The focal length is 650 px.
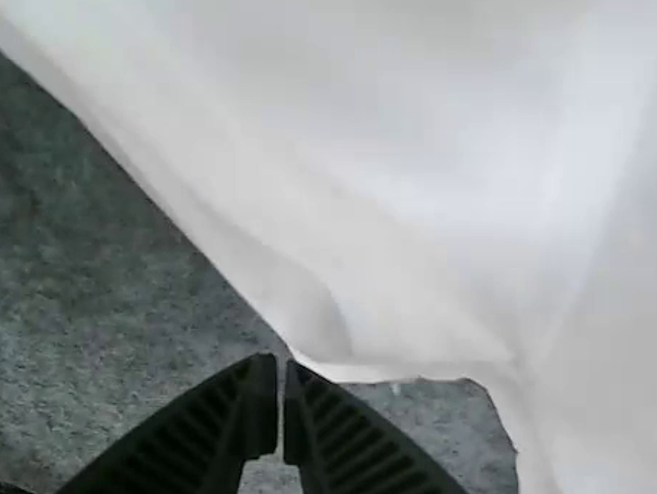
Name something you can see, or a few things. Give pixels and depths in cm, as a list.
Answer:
- shirt (497, 138): 12.0 cm

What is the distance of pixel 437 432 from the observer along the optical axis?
17.5 centimetres

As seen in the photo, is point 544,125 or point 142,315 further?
point 142,315

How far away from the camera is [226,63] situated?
0.120 m

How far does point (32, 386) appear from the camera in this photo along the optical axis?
0.632 feet

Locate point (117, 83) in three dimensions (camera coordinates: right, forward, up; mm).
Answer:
(-40, 126, 31)

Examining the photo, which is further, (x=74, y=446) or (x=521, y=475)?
(x=74, y=446)

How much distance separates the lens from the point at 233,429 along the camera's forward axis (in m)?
0.108

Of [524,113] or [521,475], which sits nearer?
[524,113]

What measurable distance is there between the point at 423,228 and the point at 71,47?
3.00 inches

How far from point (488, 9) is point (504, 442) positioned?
0.377 feet

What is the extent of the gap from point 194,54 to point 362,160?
0.037 meters

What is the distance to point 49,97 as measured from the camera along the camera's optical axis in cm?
13.1

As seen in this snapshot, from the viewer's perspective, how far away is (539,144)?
4.70 inches

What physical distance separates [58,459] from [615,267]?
181 millimetres

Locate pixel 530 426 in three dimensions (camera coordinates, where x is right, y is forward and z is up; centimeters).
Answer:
(5.2, 16.6, -4.6)

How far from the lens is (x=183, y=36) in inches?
4.65

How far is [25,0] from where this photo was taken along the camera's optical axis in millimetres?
119
